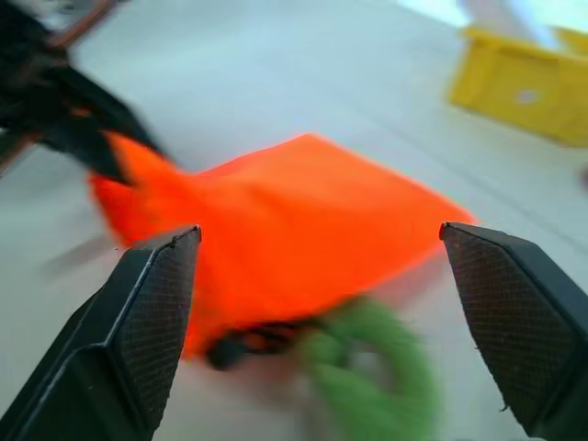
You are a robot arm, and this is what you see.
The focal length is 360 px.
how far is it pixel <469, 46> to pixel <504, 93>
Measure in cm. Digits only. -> 5.8
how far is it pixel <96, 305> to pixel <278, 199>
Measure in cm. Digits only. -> 13.9
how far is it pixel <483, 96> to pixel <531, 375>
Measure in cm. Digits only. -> 37.5
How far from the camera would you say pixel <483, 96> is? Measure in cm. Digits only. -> 36.9
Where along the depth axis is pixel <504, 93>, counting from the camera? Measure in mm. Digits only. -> 357
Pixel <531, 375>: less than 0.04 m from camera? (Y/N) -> N.
